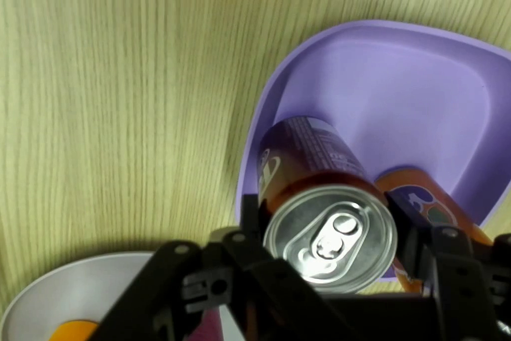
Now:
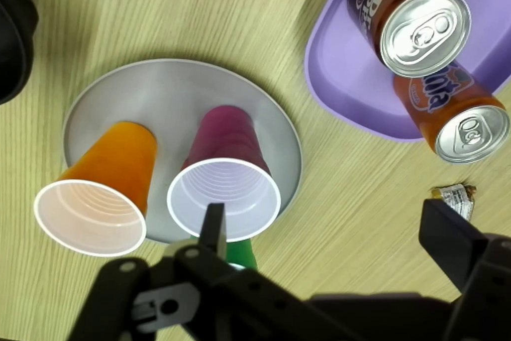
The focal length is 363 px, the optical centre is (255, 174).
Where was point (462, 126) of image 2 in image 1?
hidden
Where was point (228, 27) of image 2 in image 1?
[146, 205]
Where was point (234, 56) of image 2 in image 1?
[165, 230]
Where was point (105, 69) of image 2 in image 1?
[28, 277]
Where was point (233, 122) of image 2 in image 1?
hidden
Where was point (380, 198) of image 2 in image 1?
hidden
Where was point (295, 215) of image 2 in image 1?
out of view
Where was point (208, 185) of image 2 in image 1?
out of view
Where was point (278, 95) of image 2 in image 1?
hidden
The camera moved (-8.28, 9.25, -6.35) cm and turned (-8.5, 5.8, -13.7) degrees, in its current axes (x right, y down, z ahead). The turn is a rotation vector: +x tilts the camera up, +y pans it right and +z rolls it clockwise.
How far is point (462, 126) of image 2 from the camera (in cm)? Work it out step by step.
Match in image 1: hidden, so can't triangulate
Depth by eye: about 26.8 cm
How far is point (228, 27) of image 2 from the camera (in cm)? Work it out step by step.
Match in image 1: (146, 205)
Lens distortion: small
Without the rotation = (146, 205) rotated by (8.5, -5.8, 13.7) degrees = (106, 119)
Disparity in x = 106 - 228 = -122 px
Pixels from centre = 106 - 255 = -149 px
Depth = (focal length * move right - pixels from centre * move ahead) / disparity = (363 * (-8.28) - (-149) * (-6.35)) / (-122) = (-3005.64 - 946.15) / (-122) = -3951.79 / (-122) = 32.4 cm
